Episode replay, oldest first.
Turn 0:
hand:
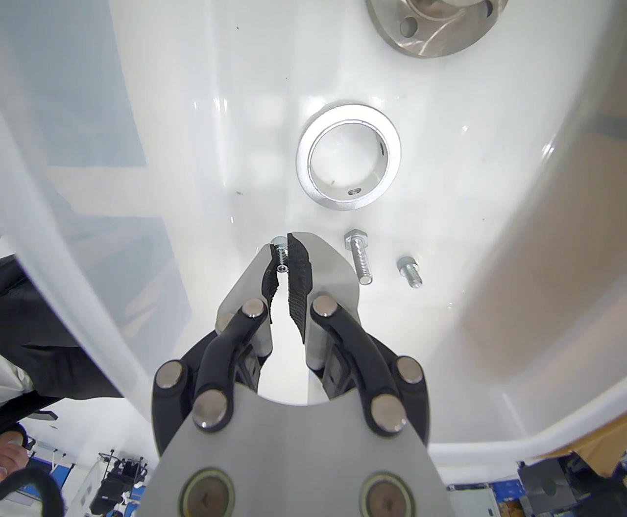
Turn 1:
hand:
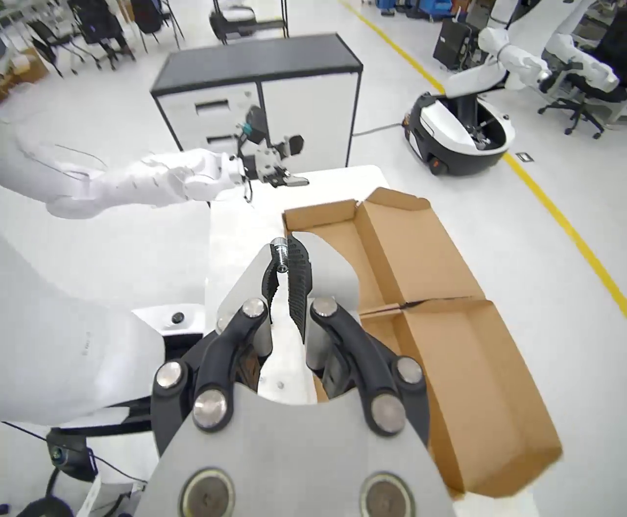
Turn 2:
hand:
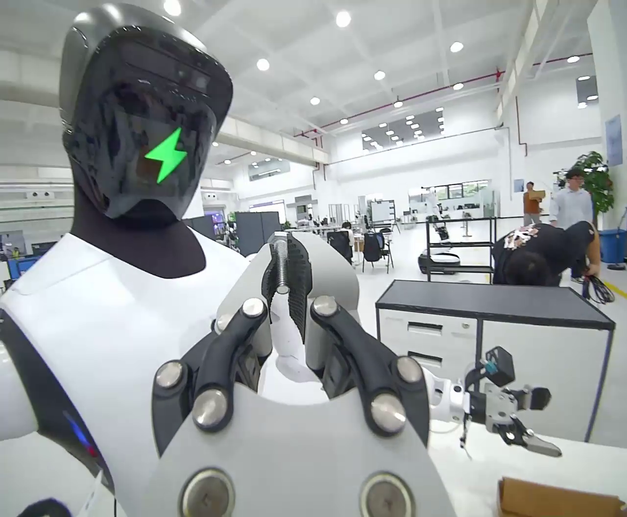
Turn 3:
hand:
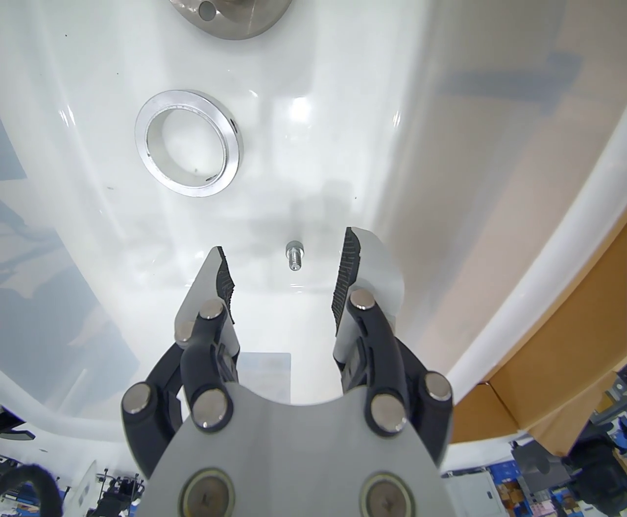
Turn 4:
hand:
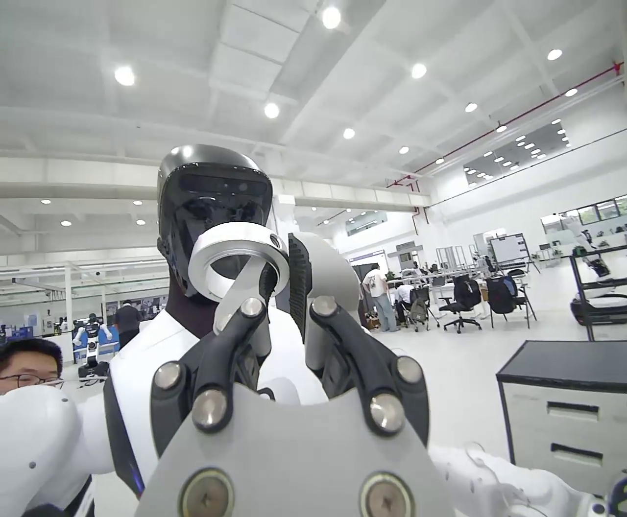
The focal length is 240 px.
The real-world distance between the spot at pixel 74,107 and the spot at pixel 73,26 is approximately 1308 millimetres.
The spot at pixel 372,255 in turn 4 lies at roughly 6696 millimetres from the camera.
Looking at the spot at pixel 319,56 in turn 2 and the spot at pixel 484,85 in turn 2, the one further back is the spot at pixel 484,85 in turn 2.
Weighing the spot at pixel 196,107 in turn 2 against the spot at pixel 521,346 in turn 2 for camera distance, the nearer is the spot at pixel 196,107 in turn 2.
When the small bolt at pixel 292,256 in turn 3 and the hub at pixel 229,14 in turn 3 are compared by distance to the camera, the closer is the hub.
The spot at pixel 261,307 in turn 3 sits 200 millimetres from the camera.
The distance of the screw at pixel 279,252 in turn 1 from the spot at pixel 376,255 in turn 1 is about 526 millimetres.
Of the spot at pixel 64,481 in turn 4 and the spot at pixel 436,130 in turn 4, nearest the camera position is the spot at pixel 64,481 in turn 4.
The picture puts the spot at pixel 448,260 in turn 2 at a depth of 3405 millimetres.
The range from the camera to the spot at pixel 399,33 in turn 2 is 3941 millimetres.
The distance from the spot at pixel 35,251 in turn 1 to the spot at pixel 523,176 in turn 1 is 3527 millimetres.
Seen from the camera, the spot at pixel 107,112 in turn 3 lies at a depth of 115 millimetres.
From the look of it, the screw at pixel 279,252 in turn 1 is 123 millimetres from the camera.
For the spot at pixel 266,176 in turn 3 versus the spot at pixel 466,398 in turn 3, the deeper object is the spot at pixel 466,398 in turn 3.
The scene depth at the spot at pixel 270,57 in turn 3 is 103 millimetres.
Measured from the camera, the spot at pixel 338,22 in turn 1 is 3591 millimetres away.
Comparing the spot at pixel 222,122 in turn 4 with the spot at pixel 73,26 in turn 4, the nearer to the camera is the spot at pixel 73,26 in turn 4.
